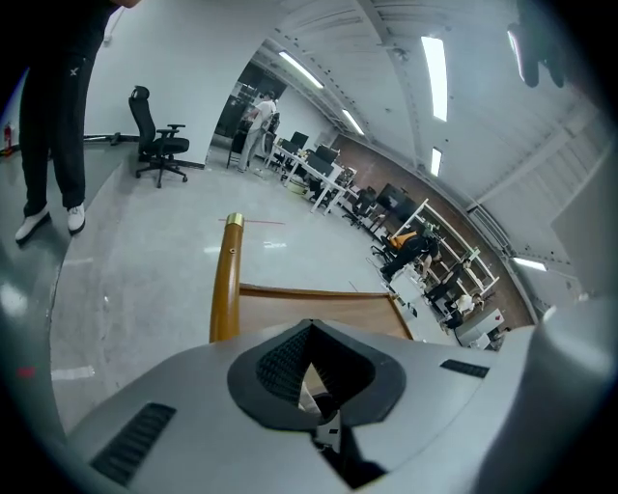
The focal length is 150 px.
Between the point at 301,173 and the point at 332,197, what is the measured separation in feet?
3.460

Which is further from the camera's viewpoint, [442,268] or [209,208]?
[442,268]

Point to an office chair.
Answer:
(159,145)

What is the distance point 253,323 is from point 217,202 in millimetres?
1800

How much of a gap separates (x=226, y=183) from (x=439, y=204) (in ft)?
17.571

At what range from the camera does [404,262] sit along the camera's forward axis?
2366 mm

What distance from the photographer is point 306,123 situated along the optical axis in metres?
4.196

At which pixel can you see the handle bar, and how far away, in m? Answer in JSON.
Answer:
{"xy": [225, 280], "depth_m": 0.145}

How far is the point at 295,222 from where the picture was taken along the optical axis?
7.457 ft

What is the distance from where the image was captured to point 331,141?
205.20 inches

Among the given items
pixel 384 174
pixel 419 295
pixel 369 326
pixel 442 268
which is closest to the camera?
pixel 369 326

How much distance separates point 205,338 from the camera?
0.635 meters

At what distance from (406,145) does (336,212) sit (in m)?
2.852

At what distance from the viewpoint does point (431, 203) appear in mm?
3522

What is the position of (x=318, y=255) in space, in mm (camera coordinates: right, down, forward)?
(124, 57, 1909)

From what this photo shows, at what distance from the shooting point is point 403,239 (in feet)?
9.724

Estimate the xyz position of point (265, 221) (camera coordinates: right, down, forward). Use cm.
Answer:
(-56.3, -38.1, 182.0)

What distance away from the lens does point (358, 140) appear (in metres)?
4.600

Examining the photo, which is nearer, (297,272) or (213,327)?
(213,327)
